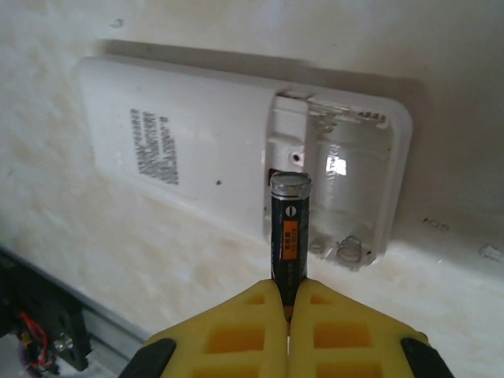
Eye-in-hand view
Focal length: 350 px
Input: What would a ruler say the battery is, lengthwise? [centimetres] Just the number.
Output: 3.2
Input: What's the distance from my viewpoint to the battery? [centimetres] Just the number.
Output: 8.2
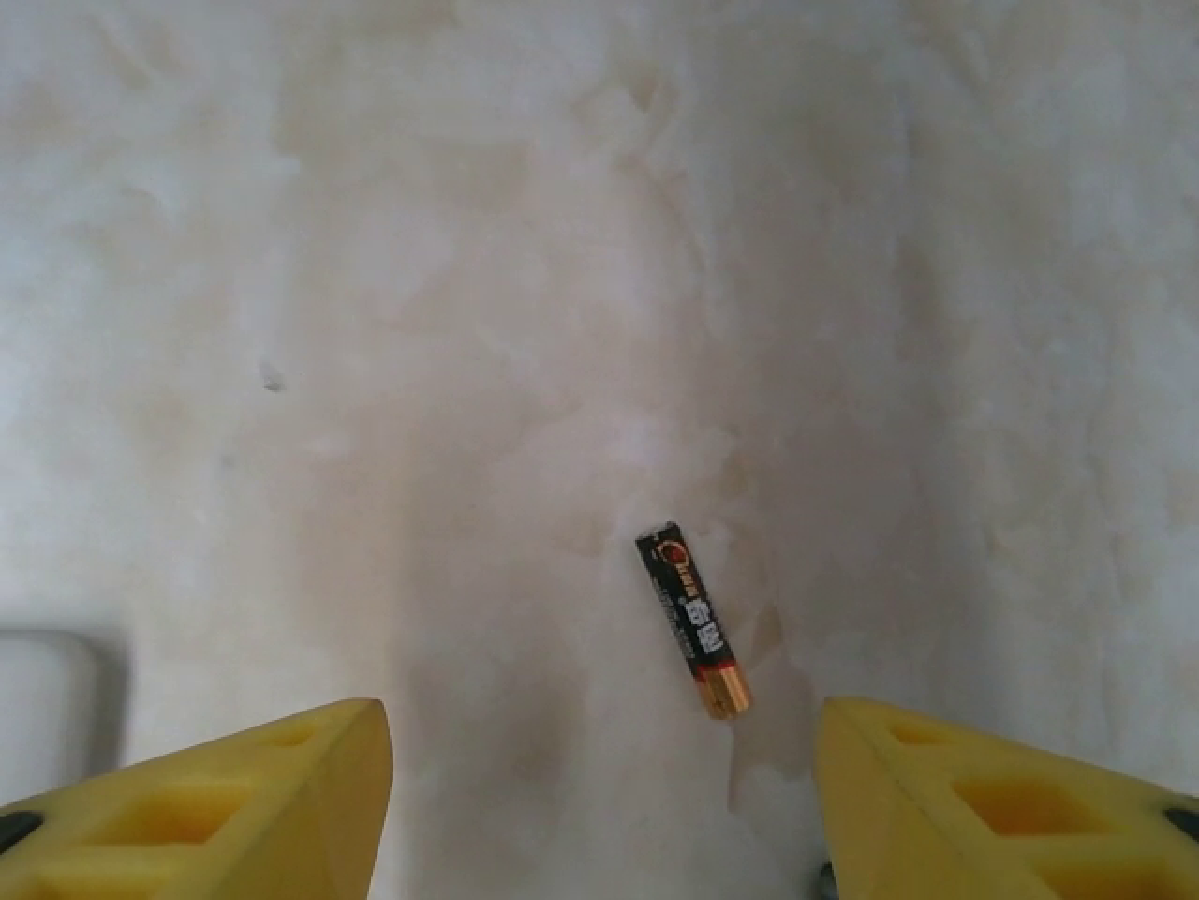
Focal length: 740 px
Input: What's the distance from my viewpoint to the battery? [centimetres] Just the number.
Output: 15.6
